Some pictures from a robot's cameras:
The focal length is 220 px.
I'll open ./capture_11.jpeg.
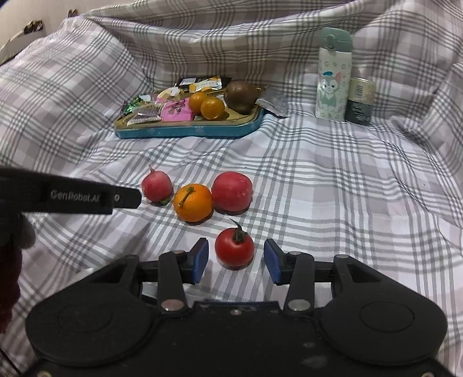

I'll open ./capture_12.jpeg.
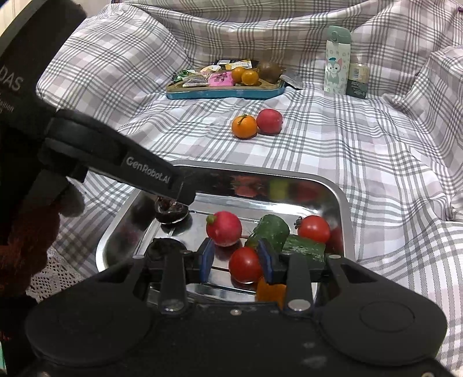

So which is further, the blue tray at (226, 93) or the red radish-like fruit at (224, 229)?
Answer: The blue tray.
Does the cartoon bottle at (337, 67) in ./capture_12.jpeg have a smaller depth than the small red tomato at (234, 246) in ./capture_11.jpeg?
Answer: No.
